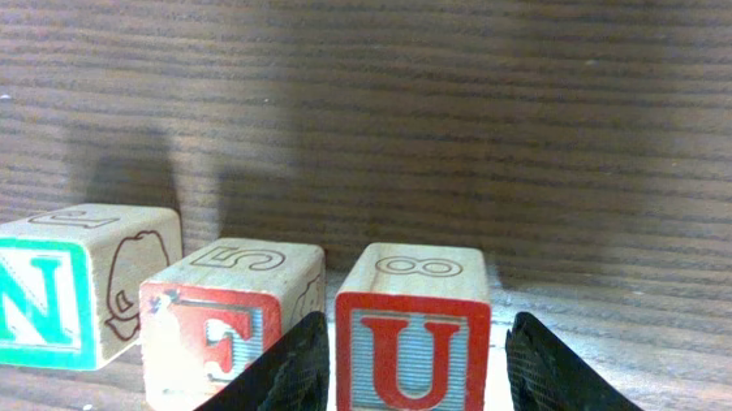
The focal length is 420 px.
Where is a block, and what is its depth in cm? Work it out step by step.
Position in the image: (413, 303)
Edges: (336, 332), (489, 331)
Apparent span = sqrt((489 - 336)^2 + (332 - 331)^2) = 153 px
Actual span: about 2.9 cm
Depth = focal length * actual span / apparent span = 420 * 2.9 / 153 = 8.0 cm
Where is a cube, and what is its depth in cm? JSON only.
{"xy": [224, 302], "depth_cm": 8.4}
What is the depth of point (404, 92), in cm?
10.2
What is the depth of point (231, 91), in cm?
10.6
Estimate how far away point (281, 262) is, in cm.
9.8
